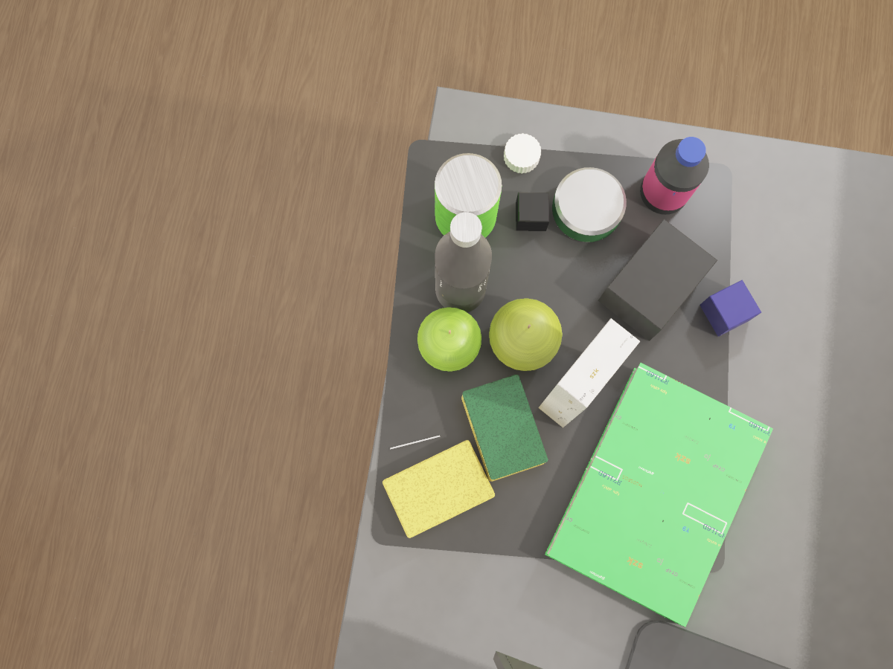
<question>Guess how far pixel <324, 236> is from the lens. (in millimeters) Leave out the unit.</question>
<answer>2042</answer>
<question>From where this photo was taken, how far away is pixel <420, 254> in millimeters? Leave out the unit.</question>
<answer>1124</answer>
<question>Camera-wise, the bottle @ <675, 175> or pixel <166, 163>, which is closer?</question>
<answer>bottle @ <675, 175></answer>
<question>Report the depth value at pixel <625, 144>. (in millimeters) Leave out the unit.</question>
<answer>1157</answer>
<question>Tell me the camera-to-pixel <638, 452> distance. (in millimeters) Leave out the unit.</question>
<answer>1042</answer>
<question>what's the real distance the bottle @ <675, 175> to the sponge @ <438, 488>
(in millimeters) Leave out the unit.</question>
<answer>437</answer>
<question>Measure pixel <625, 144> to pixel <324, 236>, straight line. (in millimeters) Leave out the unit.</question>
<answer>1011</answer>
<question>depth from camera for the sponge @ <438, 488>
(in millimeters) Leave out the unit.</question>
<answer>1038</answer>
